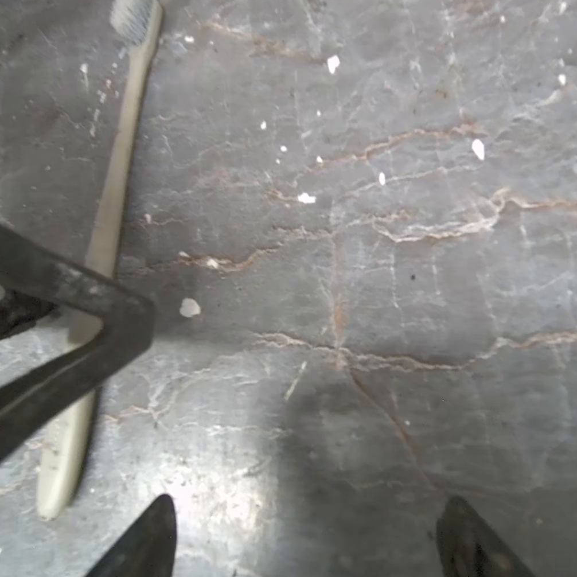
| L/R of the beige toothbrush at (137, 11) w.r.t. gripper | left |
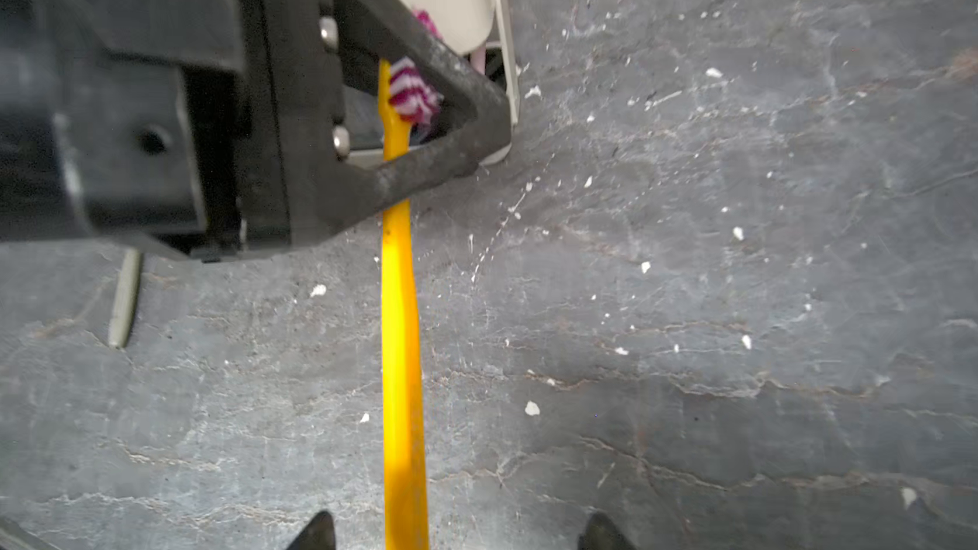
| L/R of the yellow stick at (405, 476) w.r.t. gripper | left |
